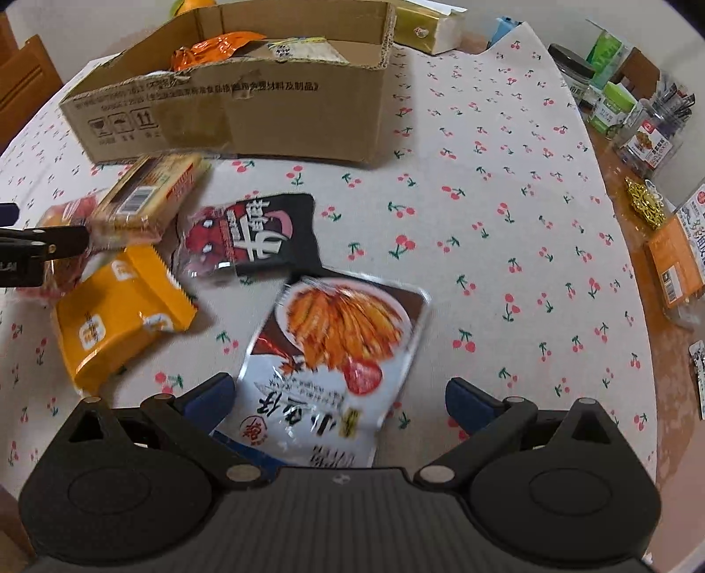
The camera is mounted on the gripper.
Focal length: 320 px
Does pixel (416, 47) appear deeper in the image than the glossy silver fish-strip pouch at (339, 353)? -> Yes
Does pixel (546, 79) appear deeper in the image than pixel (585, 229)? -> Yes
Does pixel (399, 109) appear deeper in the image than pixel (527, 363)? -> Yes
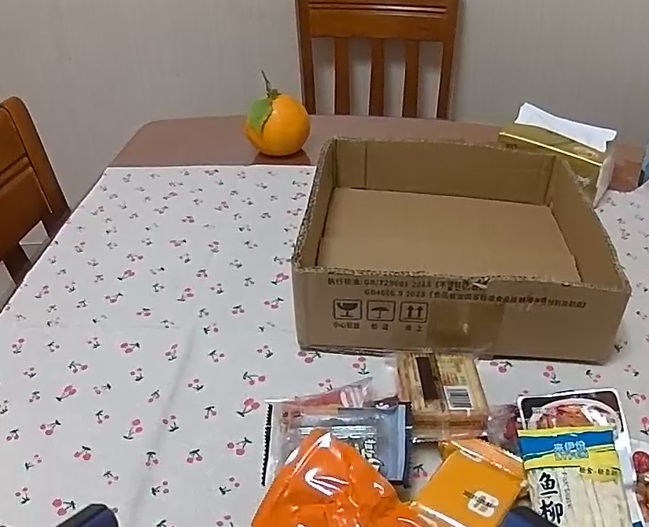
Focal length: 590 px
Does the cardboard box at (463, 307) appear deeper in the image than the cherry-print tablecloth at (161, 283)? -> No
Does pixel (253, 145) appear deeper in the image than pixel (114, 465)? -> Yes
Does pixel (500, 370) appear deeper in the image than pixel (519, 64)? -> No
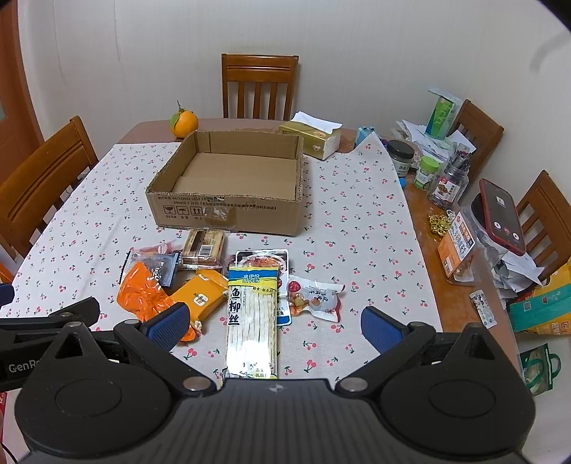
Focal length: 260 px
Does the cardboard box at (228, 214) appear deeper in the image than the long fish-strip packet at (253, 317)? -> Yes
Does pixel (423, 245) appear deeper in the image than pixel (406, 84)? -> No
Does pixel (151, 266) appear deeper in the image than pixel (155, 84)? -> No
